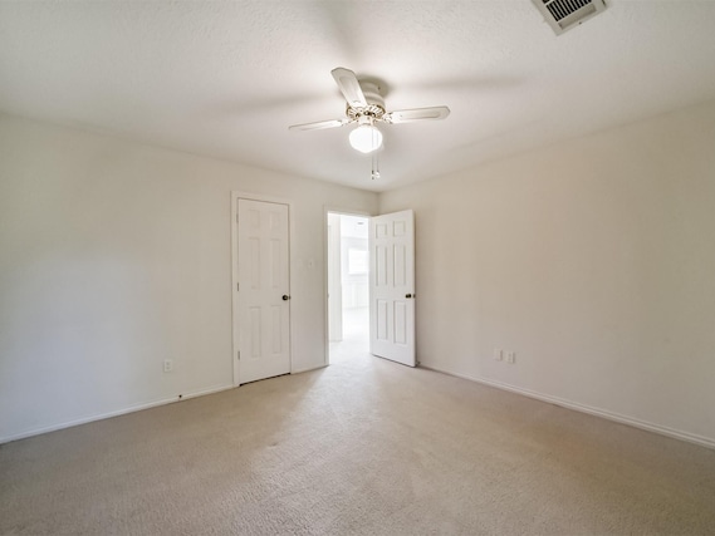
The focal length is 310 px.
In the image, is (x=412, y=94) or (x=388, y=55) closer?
(x=388, y=55)

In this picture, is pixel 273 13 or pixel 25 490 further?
pixel 25 490

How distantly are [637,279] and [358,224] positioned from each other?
232 inches

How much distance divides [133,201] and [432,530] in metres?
3.30

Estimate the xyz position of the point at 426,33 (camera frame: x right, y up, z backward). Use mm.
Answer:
(344, 1158, -1538)

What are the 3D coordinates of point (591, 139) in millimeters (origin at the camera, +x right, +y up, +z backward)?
(2027, 1107, -2676)

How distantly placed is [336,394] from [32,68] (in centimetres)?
322

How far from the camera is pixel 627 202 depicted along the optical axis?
2489 millimetres

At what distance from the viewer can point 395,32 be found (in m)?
1.53

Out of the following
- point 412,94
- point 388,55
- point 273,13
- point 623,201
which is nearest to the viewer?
point 273,13

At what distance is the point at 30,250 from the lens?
2.43 m

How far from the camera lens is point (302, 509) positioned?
167cm

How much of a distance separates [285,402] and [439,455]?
59.4 inches

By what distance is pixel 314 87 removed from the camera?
198 cm

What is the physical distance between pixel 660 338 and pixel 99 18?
158 inches

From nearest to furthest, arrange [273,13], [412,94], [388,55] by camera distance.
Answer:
[273,13], [388,55], [412,94]

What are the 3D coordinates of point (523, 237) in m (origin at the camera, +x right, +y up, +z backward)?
(1.68, 0.30, -3.13)

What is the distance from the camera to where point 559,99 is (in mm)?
2139

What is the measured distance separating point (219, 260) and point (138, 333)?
0.96m

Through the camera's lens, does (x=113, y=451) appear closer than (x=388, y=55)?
No

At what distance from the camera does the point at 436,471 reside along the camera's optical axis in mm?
1949

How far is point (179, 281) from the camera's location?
3.06 m

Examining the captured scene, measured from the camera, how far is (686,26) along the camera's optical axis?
4.93 feet
